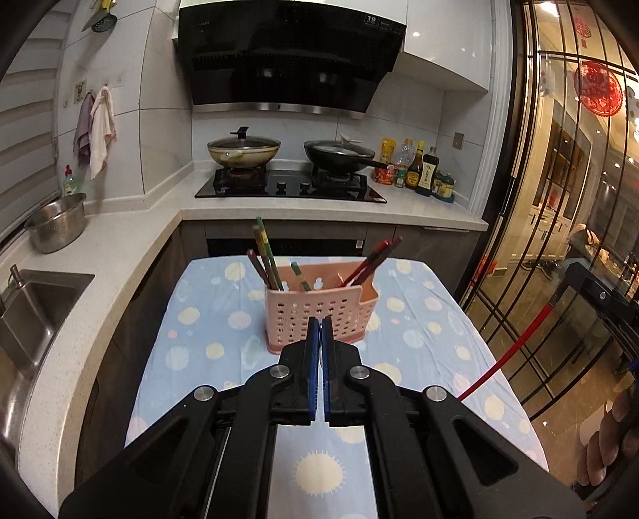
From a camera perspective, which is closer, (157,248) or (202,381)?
(202,381)

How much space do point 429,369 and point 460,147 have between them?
1.237 metres

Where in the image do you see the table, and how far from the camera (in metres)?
[207,311], 0.448 metres

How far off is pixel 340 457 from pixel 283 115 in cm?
134.6

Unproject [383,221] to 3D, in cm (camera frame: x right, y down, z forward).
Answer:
(23.2, -13.7, 88.0)

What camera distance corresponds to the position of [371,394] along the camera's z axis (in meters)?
0.066

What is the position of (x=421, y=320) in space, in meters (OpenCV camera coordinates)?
(0.226, 0.137, 0.503)

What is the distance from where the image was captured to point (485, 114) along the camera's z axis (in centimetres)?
86.0

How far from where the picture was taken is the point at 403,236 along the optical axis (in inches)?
37.36

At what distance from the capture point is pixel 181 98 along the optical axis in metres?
0.811

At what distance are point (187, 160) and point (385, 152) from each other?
3.568ft

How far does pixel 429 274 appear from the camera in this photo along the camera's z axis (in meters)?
0.666

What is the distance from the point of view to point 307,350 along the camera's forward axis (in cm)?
9.4

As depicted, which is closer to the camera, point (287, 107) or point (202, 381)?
point (202, 381)

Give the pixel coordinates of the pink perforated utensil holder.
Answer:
[319,315]

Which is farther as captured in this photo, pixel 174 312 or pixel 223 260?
pixel 223 260

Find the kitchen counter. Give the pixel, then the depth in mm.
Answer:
[132, 235], 541 mm

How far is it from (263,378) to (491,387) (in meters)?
0.498

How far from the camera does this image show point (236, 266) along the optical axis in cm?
56.9

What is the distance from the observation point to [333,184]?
1.036 metres
